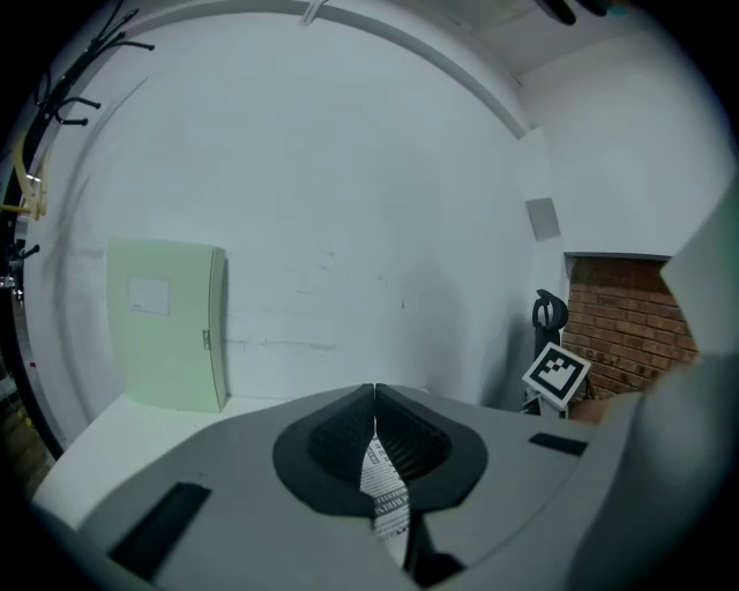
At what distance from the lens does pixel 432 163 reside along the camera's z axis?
1.495ft

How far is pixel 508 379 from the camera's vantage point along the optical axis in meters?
0.839

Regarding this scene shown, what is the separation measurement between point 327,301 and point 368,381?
0.821 ft

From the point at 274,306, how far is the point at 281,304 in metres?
0.016

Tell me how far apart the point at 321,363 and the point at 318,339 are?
6.0cm

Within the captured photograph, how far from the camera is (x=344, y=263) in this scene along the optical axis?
38.9 centimetres

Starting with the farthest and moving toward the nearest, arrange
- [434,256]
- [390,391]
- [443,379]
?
[443,379], [434,256], [390,391]

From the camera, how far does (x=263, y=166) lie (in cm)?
29.1

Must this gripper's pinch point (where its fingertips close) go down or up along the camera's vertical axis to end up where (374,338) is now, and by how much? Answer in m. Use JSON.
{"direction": "down", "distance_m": 0.056}

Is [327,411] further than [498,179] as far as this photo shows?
No

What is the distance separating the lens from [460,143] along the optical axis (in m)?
0.496

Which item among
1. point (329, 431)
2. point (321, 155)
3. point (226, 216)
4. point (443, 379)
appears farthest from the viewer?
point (443, 379)

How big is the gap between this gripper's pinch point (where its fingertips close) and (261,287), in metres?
0.329

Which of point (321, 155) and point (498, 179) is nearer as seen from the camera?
point (321, 155)

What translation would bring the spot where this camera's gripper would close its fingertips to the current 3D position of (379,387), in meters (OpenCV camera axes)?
(-0.004, 0.001, -0.012)

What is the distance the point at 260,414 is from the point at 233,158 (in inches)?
18.78

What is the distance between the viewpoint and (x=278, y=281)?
338 mm

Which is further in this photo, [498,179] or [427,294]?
[498,179]

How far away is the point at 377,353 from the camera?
0.450 m

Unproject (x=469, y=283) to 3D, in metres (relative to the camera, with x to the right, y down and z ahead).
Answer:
(0.341, -0.045, 0.567)

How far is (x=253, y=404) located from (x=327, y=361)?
200 millimetres

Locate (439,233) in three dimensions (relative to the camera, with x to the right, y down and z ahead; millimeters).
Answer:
(201, -188, 489)

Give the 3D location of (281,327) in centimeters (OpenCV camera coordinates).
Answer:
(-19.7, 6.7, 35.0)

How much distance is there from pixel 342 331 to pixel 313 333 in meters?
0.067

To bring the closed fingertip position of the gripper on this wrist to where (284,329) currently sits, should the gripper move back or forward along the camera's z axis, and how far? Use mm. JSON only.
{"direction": "forward", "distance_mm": 244}

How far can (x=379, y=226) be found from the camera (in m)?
0.412

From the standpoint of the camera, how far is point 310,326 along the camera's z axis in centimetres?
37.4
